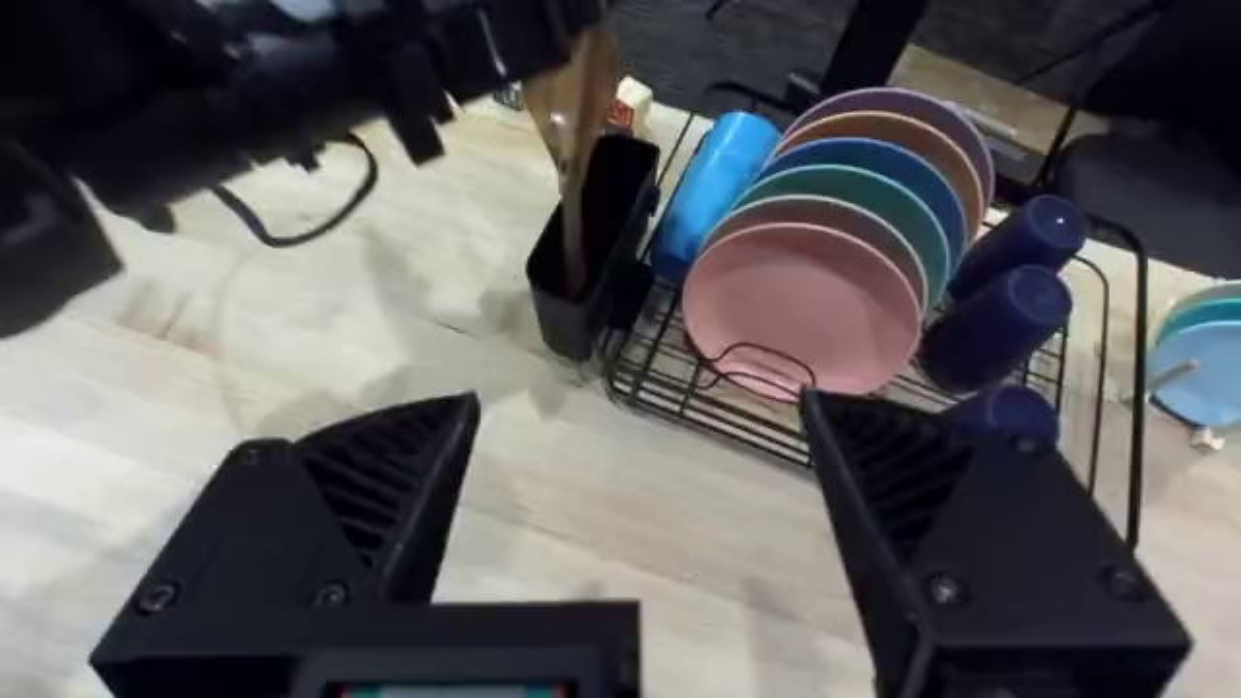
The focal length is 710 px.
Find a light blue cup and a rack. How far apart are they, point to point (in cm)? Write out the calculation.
Light blue cup: pixel (743, 138), depth ≈ 60.4 cm
Rack: pixel (662, 379), depth ≈ 59.6 cm
Gap in the image plane ≈ 21.6 cm
Depth gap = 60.4 - 59.6 = 0.8 cm
Straight-line distance = sqrt(gap in the image plane^2 + depth gap^2) = sqrt(21.6^2 + 0.8^2) = 21.6 cm
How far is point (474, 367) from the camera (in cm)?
58.4
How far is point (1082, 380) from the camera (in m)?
0.634
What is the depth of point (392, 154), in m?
0.673
